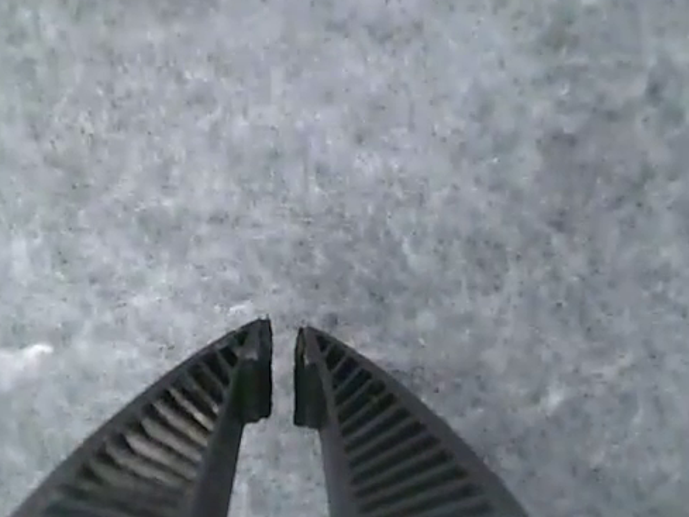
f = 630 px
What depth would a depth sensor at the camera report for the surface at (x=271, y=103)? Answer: 14.3cm
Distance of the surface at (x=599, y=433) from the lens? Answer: 13.5cm
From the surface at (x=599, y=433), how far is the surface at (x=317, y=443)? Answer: 5.9cm
